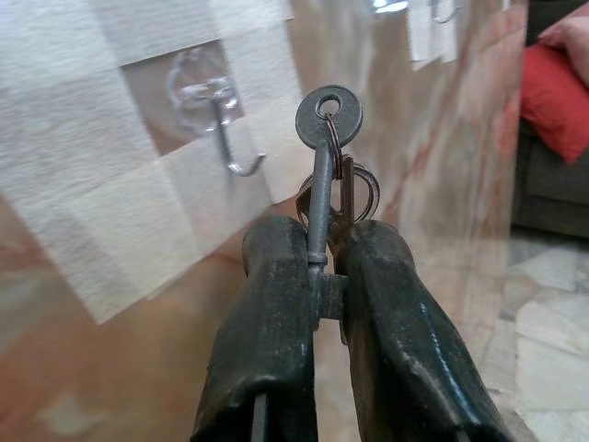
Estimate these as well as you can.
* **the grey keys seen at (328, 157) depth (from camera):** 10.9 centimetres
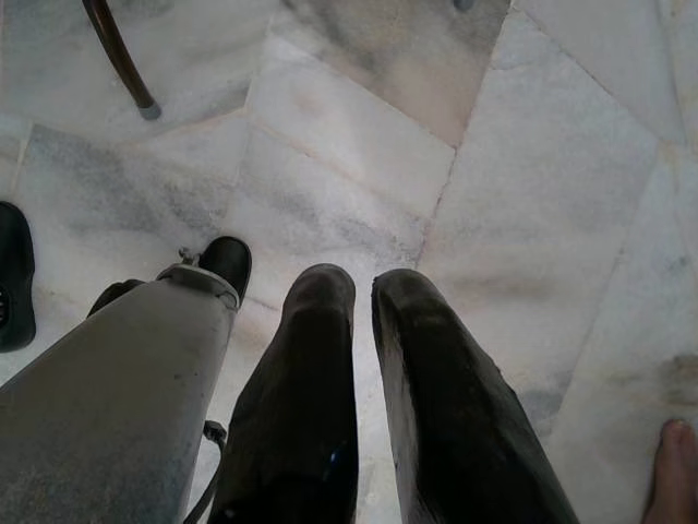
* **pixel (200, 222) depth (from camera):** 62.2 centimetres
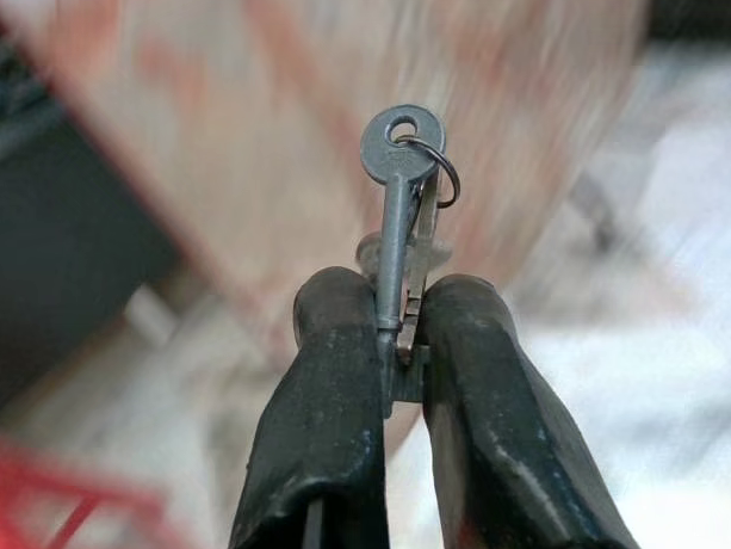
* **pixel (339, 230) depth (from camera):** 40.5 centimetres
